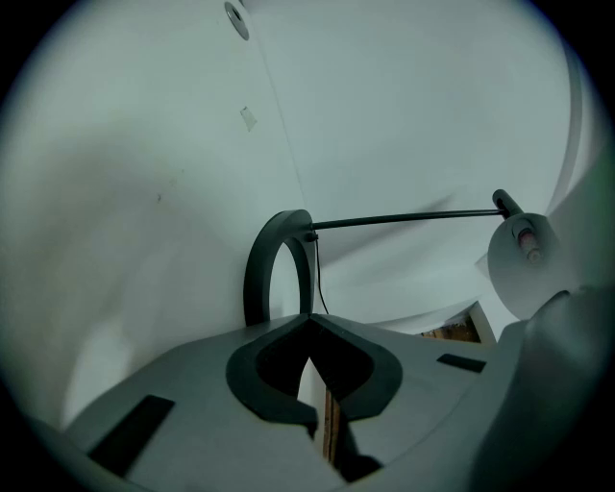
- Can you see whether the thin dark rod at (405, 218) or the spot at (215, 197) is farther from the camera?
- the thin dark rod at (405, 218)
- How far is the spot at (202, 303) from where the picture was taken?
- 6.1 centimetres
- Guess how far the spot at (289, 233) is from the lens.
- 14.9 centimetres
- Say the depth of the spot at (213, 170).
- 7.6 centimetres
